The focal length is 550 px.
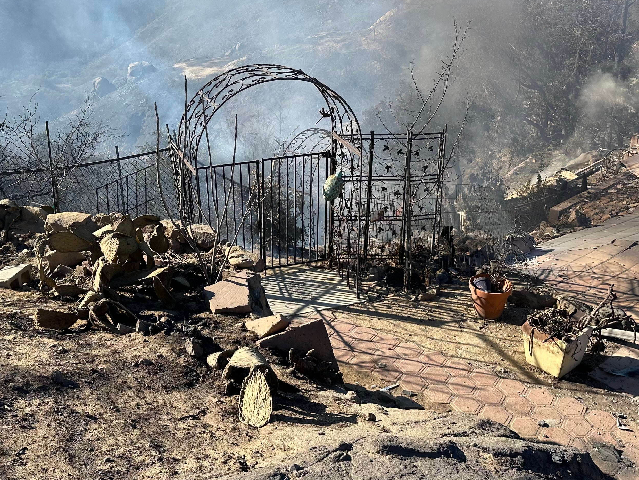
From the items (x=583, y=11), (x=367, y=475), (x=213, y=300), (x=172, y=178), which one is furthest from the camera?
(x=583, y=11)

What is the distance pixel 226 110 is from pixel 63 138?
17.1 m

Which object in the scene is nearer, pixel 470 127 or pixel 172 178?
pixel 172 178

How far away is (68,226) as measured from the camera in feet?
19.4

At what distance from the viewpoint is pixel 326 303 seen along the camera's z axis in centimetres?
727

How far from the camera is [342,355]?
601 centimetres

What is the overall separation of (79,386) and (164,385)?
59cm

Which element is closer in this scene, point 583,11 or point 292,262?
point 292,262

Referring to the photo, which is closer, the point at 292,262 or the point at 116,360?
the point at 116,360

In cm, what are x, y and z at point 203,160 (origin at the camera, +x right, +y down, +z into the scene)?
(-637, -435, 2975)

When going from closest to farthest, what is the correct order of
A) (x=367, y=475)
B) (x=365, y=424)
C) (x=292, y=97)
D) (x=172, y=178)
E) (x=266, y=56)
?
(x=367, y=475), (x=365, y=424), (x=172, y=178), (x=292, y=97), (x=266, y=56)

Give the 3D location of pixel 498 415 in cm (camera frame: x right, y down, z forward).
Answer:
(158, 154, 509)

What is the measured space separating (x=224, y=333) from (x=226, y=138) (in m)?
32.7

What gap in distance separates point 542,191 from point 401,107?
1232cm

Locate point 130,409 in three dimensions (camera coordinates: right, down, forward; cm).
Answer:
(-126, 112, 370)

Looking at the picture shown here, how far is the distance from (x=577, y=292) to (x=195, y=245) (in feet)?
17.4

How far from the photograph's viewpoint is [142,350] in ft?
14.6

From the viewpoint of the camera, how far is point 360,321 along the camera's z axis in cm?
684

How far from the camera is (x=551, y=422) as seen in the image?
198 inches

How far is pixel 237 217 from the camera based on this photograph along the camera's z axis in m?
12.1

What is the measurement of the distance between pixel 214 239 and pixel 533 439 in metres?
4.18

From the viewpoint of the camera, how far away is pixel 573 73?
25.7 metres

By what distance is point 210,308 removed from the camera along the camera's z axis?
5523 millimetres
